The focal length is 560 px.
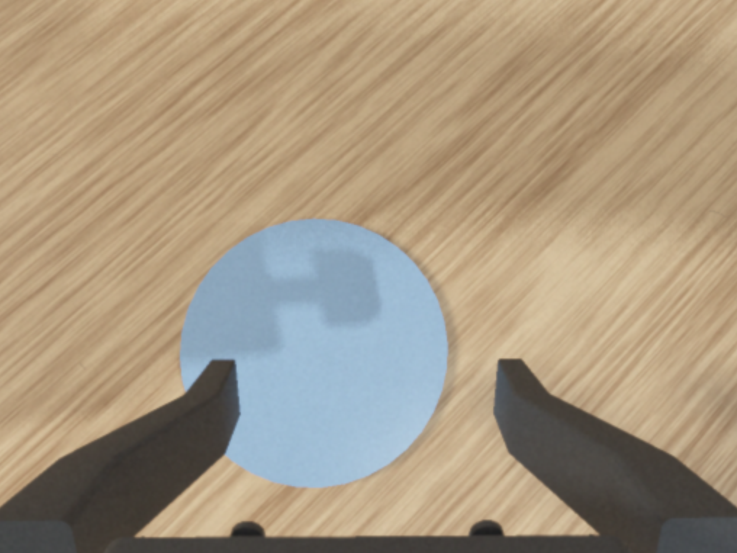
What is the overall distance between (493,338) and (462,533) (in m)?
0.07

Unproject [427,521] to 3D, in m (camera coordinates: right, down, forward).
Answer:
(0.022, 0.093, 0.213)

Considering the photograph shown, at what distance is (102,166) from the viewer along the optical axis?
0.21 meters

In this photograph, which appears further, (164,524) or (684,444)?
(684,444)

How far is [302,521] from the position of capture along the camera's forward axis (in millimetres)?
208

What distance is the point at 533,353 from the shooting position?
225mm

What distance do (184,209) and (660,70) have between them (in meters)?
0.21

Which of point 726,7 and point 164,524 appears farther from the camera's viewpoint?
point 726,7

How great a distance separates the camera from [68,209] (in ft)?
0.68

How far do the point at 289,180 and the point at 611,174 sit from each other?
134mm

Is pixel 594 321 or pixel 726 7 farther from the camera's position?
pixel 726 7

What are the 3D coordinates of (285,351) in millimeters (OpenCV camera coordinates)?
(-31, 28, 209)

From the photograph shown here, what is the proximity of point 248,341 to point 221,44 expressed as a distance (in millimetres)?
117

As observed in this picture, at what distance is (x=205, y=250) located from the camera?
8.39 inches

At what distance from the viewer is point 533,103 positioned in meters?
0.24

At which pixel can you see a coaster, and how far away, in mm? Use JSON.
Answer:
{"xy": [319, 350], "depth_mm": 211}

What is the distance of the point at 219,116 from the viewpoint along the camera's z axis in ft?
0.72

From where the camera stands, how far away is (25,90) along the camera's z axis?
8.30 inches
